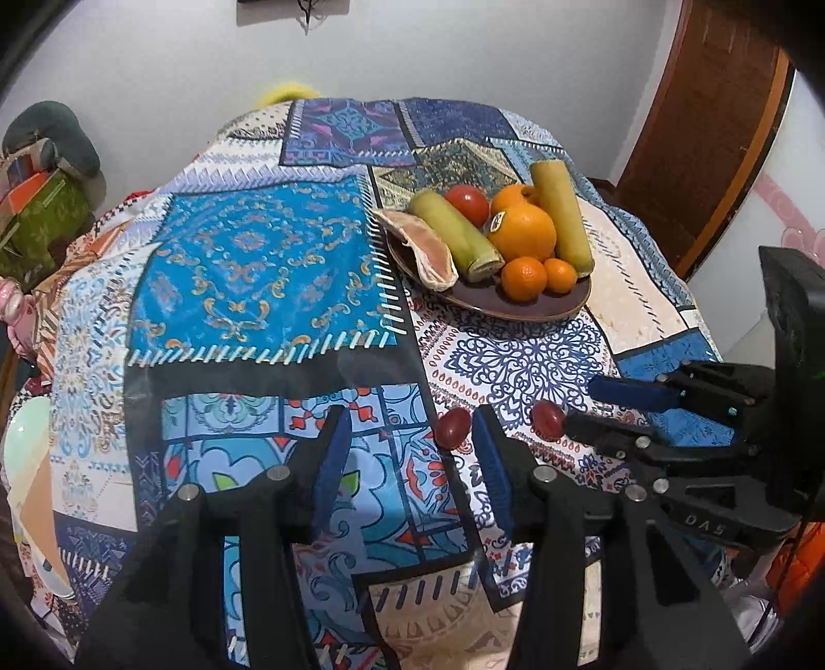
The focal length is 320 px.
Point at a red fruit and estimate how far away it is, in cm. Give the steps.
Pixel: (454, 426)
Endpoints: (445, 449), (459, 407)
Size in the image = sqrt((459 - 445)^2 + (449 - 407)^2) = 44 px
Actual size ≈ 2.6 cm
Depth = focal length * actual size / size in the image = 320 * 2.6 / 44 = 18.9 cm
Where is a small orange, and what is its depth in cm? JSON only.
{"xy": [522, 275], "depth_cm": 22.5}
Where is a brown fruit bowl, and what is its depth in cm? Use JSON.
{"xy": [482, 296], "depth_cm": 24.4}
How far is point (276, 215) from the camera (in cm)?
28.7
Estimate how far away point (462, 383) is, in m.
0.21
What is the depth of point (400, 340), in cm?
22.0
